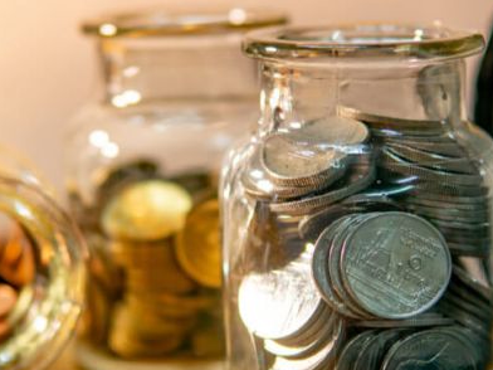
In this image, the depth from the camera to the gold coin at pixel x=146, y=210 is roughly 39.4 cm.
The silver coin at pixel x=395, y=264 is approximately 2.0 cm in width.
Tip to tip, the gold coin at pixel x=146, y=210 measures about 2.0 cm.
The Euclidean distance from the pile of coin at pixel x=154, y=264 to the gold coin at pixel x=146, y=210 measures 1.1 cm.
